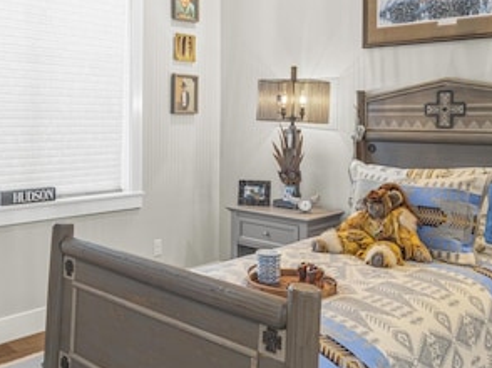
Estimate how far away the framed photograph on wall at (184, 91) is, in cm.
414.8
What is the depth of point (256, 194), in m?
3.875
